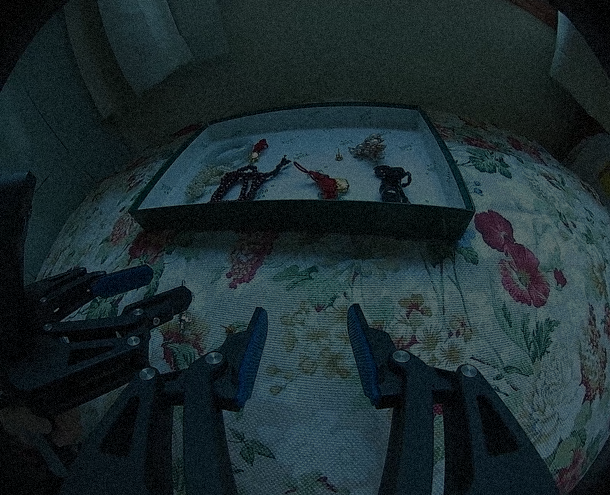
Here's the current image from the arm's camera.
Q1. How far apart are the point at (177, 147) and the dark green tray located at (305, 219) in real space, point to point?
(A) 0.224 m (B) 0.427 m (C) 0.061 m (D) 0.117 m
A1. (B) 0.427 m

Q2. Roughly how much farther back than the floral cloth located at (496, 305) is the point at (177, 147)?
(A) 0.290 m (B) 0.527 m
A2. (A) 0.290 m

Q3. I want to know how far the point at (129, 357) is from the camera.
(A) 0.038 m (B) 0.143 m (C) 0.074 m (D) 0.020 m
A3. (C) 0.074 m

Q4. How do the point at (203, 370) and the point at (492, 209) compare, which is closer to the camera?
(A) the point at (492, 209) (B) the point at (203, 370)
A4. (B) the point at (203, 370)

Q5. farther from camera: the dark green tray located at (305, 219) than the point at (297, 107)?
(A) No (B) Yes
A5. (A) No

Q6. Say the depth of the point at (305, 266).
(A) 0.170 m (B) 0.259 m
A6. (A) 0.170 m

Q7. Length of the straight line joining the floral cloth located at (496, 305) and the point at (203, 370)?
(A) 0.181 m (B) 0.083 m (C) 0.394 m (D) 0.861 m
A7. (A) 0.181 m

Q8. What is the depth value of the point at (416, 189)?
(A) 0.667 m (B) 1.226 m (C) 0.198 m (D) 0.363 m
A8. (C) 0.198 m

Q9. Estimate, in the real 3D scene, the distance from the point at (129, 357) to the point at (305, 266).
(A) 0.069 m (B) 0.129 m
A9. (B) 0.129 m

